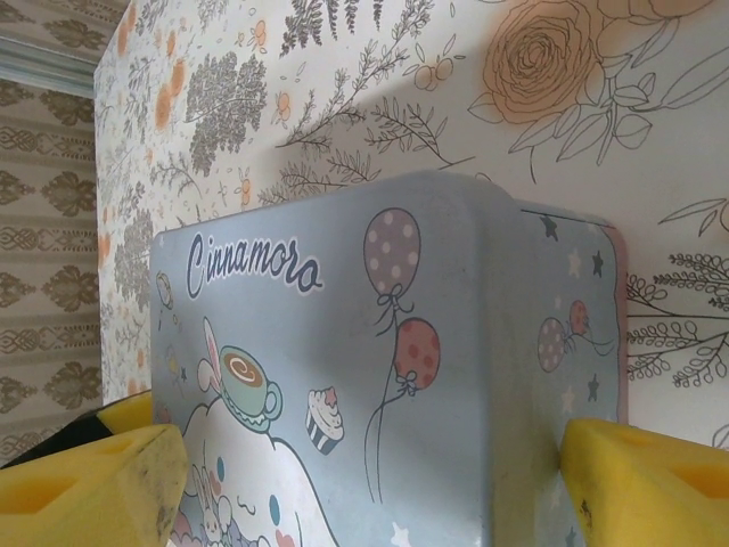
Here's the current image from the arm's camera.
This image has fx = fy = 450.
> Where is the box at column 378, row 352 relative to my fingertips, in my own frame? Tell me briefly.
About 0.00 meters right, 0.02 meters up and 0.00 meters forward.
